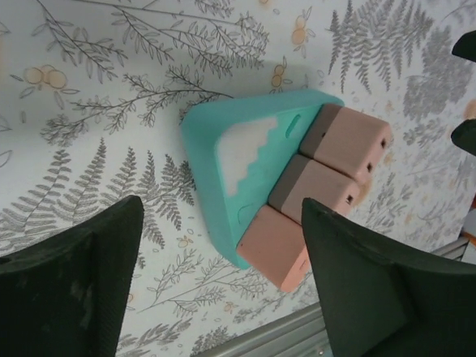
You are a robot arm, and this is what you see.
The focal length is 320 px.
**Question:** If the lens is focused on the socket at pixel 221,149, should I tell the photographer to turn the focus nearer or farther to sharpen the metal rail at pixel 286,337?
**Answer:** farther

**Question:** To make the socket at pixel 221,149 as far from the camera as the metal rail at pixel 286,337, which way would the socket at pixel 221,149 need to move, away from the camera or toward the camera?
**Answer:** away from the camera

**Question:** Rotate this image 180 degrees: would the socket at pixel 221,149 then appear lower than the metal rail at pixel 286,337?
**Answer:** yes

